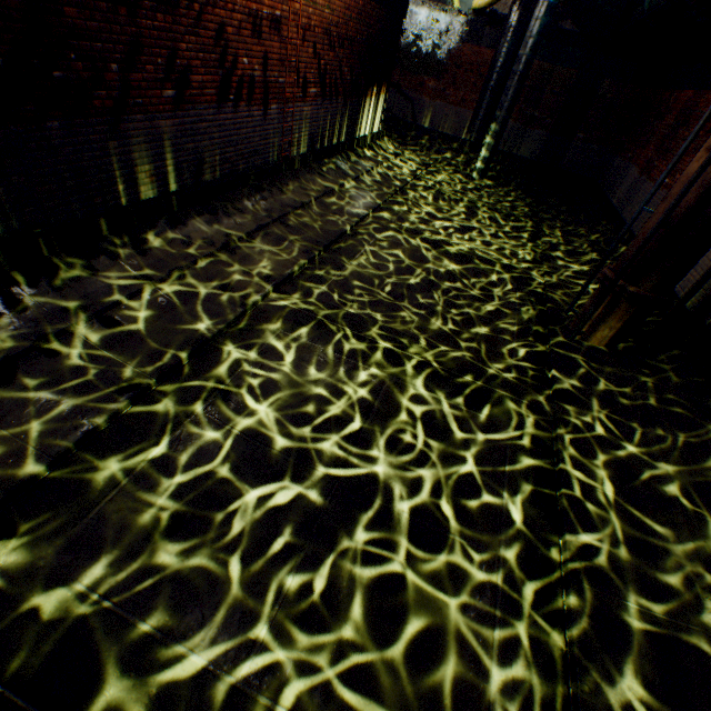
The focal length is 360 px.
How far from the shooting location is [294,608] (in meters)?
3.13

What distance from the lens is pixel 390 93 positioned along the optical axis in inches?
728

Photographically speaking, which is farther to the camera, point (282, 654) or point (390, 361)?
point (390, 361)

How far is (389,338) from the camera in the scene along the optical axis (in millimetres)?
6047

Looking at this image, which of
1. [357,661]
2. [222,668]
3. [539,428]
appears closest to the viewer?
[222,668]

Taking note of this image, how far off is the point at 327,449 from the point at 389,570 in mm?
1477

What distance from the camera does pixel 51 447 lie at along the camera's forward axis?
347 cm

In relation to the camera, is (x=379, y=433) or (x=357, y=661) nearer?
(x=357, y=661)

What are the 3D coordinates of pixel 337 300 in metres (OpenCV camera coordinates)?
(-0.35, -1.05, 6.81)

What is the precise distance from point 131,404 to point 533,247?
37.1 feet

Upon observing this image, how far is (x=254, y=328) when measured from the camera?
18.2ft

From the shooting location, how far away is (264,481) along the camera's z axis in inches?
155

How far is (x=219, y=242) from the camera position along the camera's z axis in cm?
651

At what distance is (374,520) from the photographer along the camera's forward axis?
3865 mm

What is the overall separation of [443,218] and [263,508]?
1095 centimetres

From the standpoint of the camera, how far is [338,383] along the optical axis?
5.23 m

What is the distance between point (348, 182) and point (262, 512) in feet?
33.1

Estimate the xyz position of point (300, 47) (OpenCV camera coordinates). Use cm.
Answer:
(-127, -710, 819)

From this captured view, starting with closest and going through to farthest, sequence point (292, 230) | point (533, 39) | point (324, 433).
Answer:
1. point (324, 433)
2. point (292, 230)
3. point (533, 39)

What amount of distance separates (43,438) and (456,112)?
69.2 feet

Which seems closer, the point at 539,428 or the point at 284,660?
the point at 284,660

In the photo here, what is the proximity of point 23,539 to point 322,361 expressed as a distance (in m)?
3.67

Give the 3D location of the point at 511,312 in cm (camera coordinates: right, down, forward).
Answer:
(341, -93, 776)
